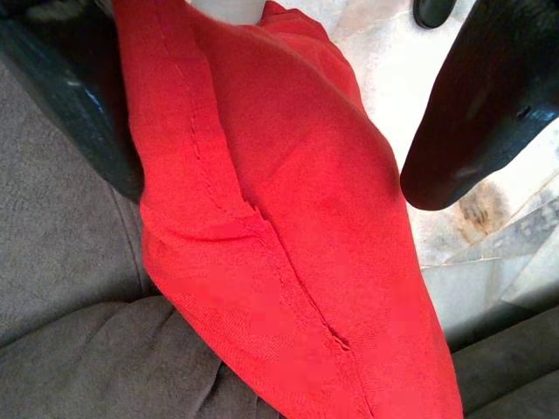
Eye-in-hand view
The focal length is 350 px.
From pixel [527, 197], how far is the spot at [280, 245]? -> 90.0 cm
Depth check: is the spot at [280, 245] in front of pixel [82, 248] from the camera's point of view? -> yes
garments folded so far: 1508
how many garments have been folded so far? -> 1508 garments have been folded so far.
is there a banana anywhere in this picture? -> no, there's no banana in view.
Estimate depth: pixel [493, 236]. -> 81.8 cm
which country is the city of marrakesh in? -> morocco
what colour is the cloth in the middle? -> the cloth is bright red.
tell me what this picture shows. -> a red piece of fabric with a visible seam lies between two dark gripper fingers, with grey upholstery around it and a pale marble-like floor behind.
